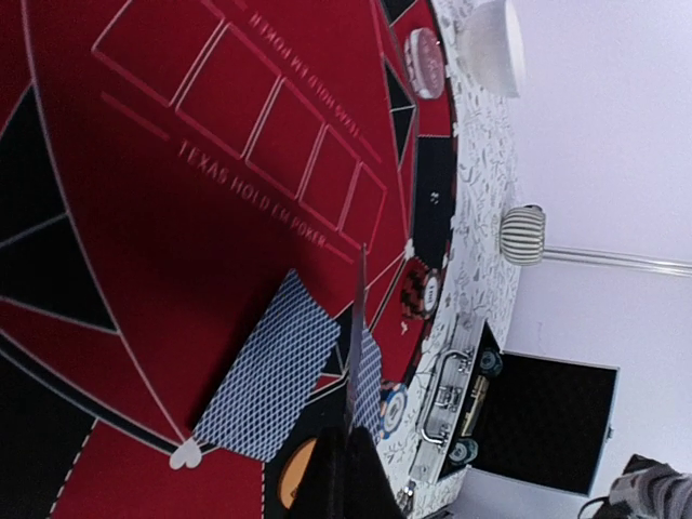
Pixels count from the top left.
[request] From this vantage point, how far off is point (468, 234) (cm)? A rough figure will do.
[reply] 43 centimeters
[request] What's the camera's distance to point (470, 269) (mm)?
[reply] 447 millimeters
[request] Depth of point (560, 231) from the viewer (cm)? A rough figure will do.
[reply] 86 centimeters
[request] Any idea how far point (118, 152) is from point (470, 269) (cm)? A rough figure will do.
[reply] 42 centimeters
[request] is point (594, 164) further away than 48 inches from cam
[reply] No
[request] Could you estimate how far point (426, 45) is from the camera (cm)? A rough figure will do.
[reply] 26 centimeters
